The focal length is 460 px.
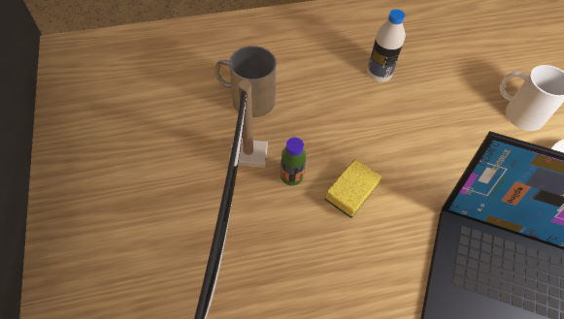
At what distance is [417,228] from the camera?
81.6 cm

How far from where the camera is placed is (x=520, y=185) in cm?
71.4

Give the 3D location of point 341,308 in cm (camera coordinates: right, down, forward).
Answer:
(9.5, 23.9, 73.7)

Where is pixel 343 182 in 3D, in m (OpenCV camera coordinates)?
(0.111, 0.042, 0.825)

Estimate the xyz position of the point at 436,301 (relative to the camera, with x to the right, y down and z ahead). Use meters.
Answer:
(0.248, 0.227, 0.736)

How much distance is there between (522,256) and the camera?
78.0 cm

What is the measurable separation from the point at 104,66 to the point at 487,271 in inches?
33.99

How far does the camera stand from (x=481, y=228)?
0.81m

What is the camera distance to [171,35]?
1056mm

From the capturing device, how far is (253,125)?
3.037 feet

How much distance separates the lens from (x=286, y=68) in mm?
1013

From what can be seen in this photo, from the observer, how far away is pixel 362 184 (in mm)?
824

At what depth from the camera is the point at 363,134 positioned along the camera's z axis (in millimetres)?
923
